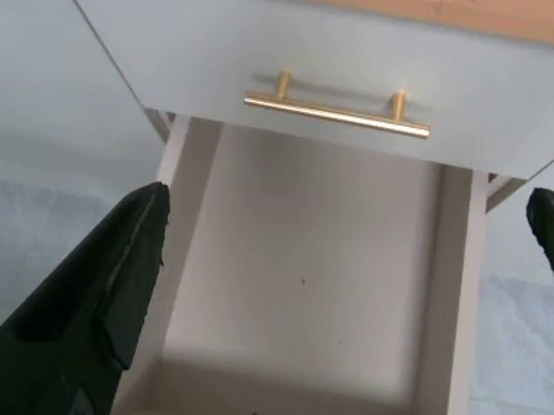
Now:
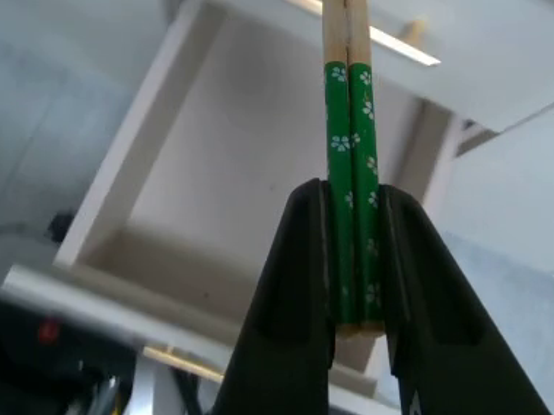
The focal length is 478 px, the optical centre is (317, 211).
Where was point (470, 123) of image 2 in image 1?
[492, 176]
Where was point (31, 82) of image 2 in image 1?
[72, 219]
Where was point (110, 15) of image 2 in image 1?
[115, 152]
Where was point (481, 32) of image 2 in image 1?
[470, 91]
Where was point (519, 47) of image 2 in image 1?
[517, 96]
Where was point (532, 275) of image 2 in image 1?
out of view
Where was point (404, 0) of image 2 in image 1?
[378, 80]
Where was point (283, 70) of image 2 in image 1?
[292, 161]
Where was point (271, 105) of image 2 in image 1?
[287, 199]
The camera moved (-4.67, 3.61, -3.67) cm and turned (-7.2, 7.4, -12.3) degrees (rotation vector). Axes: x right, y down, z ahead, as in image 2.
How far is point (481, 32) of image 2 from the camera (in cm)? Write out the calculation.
Match in image 1: (470, 91)
Lens distortion: small
Corrected for the turn = (470, 91) rotated by (7.2, -7.4, 12.3) degrees = (437, 60)
Disparity in x = 437 - 481 = -44 px
Pixels from centre = 437 - 317 = 120 px
Depth = (focal length * move right - pixels from centre * move ahead) / disparity = (478 * (-4.67) - 120 * (-3.67)) / (-44) = (-2232.26 - (-440.4)) / (-44) = -1791.86 / (-44) = 40.7 cm
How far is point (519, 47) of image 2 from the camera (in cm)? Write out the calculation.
Match in image 1: (517, 96)
Lens distortion: small
Corrected for the turn = (517, 96) rotated by (7.2, -7.4, 12.3) degrees = (479, 77)
Disparity in x = 479 - 519 = -40 px
Pixels from centre = 479 - 317 = 162 px
Depth = (focal length * move right - pixels from centre * move ahead) / disparity = (478 * (-4.67) - 162 * (-3.67)) / (-40) = (-2232.26 - (-594.54)) / (-40) = -1637.72 / (-40) = 40.9 cm
